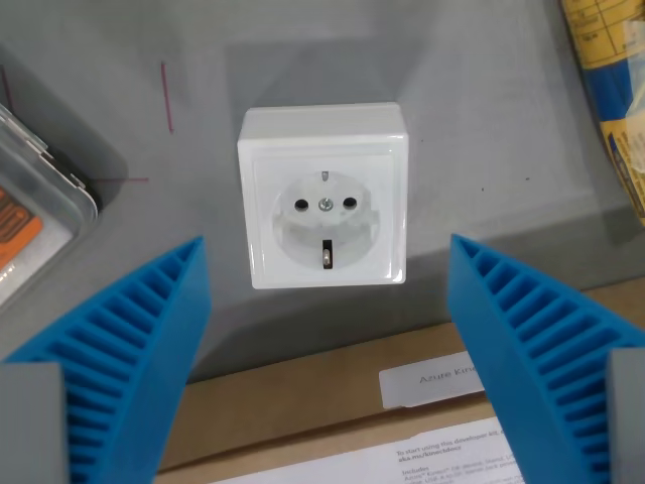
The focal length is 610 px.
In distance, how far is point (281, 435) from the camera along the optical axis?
259 mm

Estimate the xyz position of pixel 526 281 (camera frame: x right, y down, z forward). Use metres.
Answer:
(0.040, 0.007, 0.123)

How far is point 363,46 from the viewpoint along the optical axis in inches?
9.65

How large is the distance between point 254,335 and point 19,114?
0.475 ft

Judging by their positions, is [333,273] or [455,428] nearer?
[333,273]

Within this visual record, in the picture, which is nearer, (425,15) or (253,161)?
(253,161)

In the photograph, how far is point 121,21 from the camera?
0.240 meters

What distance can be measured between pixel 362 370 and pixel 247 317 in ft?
0.207

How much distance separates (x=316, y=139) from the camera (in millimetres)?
215

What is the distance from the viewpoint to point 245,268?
29.1 centimetres

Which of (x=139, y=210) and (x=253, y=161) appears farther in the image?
(x=139, y=210)

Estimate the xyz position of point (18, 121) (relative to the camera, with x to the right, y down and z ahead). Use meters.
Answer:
(-0.123, -0.051, 0.246)

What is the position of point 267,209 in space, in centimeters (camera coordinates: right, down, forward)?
(-2.2, -1.4, 22.4)

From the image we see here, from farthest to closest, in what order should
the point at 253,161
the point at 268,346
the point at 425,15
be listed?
the point at 268,346
the point at 425,15
the point at 253,161

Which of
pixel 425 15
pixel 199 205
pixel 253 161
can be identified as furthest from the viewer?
pixel 199 205

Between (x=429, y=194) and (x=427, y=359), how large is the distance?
0.075m

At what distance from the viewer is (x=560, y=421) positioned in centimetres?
9.7

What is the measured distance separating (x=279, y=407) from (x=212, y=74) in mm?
148

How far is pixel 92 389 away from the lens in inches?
3.92

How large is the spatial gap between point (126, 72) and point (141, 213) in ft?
0.204

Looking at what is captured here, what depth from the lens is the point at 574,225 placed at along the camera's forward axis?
0.283m

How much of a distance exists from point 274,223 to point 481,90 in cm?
10.4

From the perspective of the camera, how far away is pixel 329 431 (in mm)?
258
